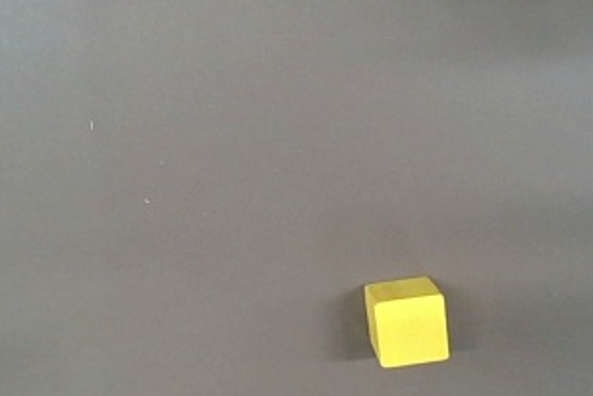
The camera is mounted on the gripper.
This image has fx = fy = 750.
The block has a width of 2.2 inches.
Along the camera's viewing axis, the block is 20.6 inches out.
